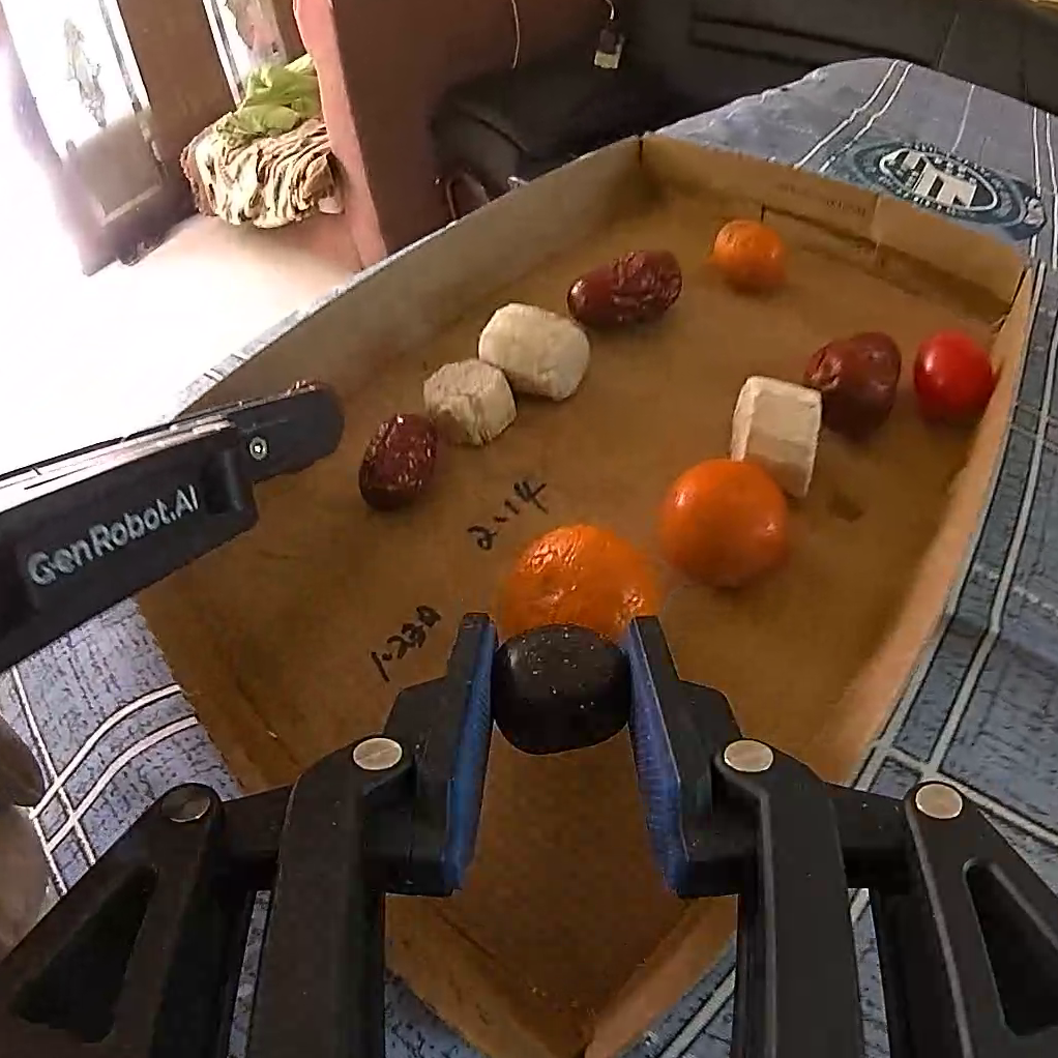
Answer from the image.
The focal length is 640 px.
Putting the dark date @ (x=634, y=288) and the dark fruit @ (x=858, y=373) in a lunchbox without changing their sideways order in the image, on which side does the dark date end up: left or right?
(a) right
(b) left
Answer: b
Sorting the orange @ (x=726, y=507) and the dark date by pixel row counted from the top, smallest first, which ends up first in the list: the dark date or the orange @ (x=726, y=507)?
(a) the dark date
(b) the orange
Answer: a
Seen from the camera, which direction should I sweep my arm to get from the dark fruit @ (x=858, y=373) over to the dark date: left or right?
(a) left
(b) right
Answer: a
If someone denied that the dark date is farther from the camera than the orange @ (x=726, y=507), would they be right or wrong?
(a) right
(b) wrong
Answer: b
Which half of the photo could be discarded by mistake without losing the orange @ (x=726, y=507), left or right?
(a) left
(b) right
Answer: a
